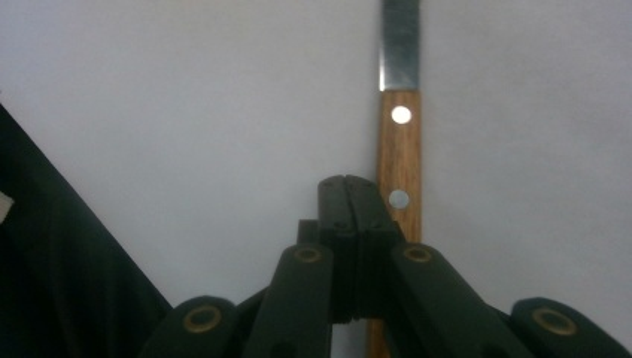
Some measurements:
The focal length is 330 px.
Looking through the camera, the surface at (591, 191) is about 106 mm away.
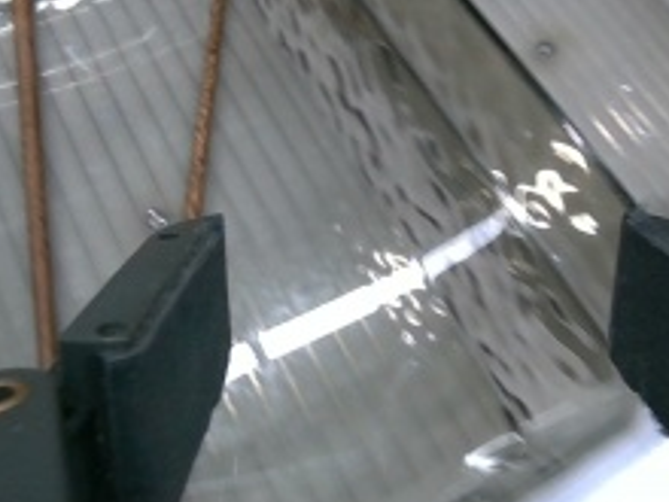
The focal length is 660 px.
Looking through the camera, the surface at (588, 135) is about 267 mm away.
